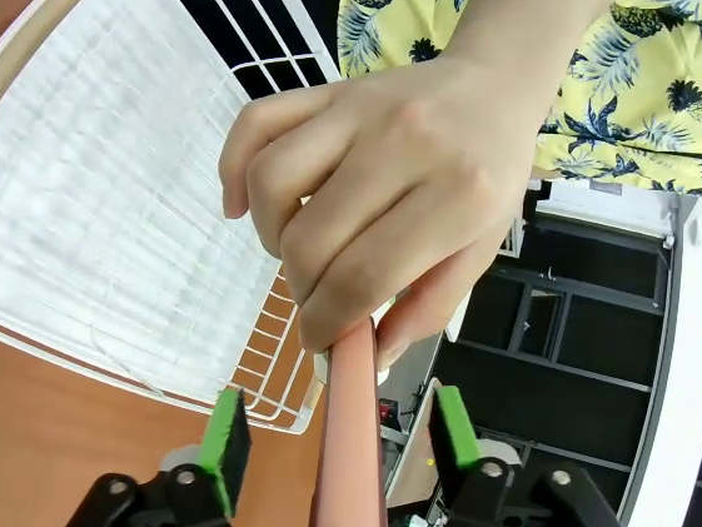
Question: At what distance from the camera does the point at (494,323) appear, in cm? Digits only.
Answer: 512

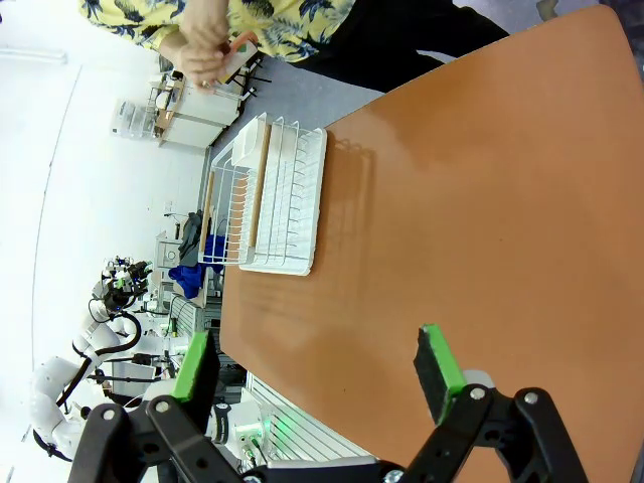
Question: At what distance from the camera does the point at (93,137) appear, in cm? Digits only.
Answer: 373

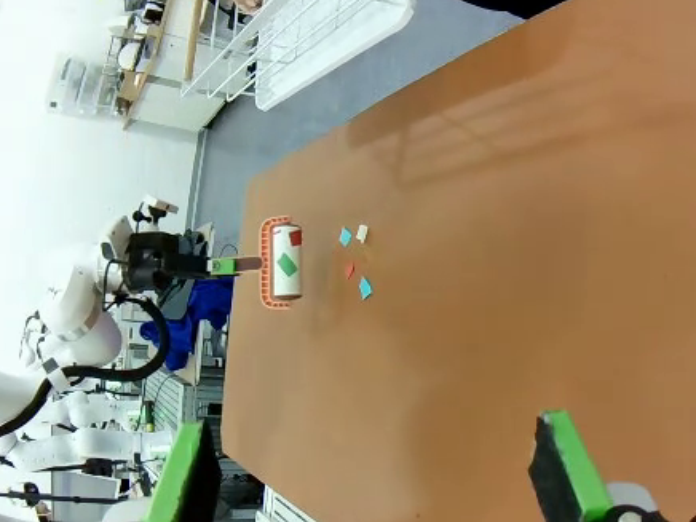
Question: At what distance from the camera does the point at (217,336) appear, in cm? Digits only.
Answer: 224

